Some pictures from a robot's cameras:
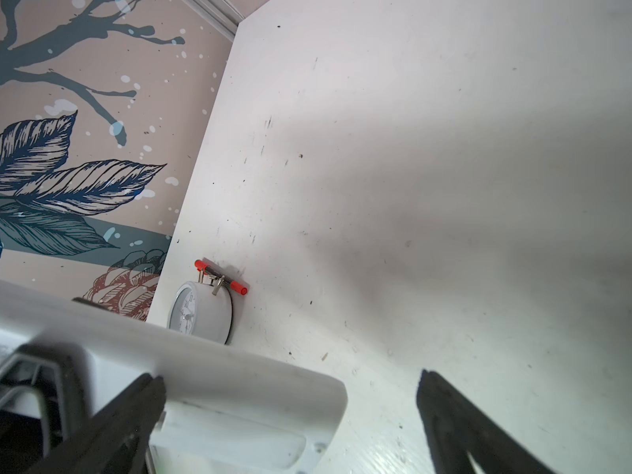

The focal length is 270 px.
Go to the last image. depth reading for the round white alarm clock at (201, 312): 0.287 m
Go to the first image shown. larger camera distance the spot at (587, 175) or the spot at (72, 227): the spot at (72, 227)
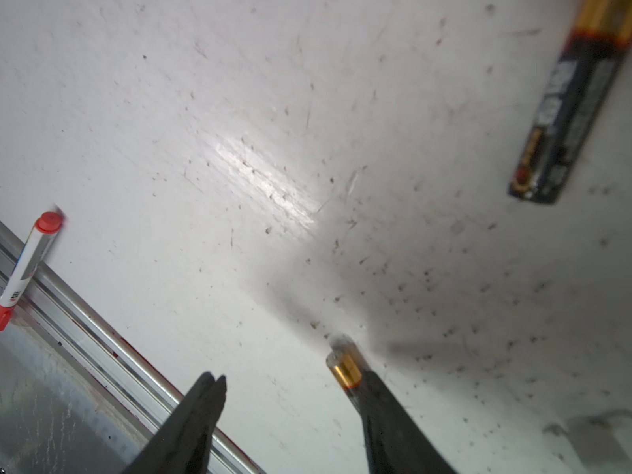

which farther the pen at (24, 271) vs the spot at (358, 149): the pen at (24, 271)
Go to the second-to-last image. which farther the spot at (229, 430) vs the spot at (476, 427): the spot at (229, 430)
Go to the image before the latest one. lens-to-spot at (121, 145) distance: 0.481 m
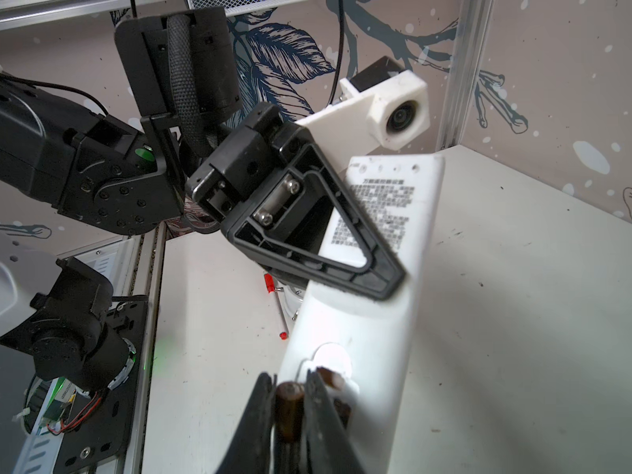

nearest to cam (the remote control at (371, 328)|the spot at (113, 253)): the remote control at (371, 328)
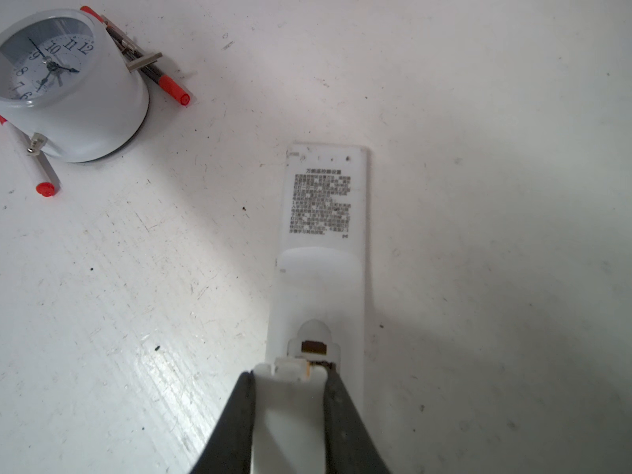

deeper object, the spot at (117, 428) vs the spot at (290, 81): the spot at (290, 81)
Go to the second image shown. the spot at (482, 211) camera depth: 0.082 m
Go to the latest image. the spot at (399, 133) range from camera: 0.182 m
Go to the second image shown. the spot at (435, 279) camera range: 0.093 m
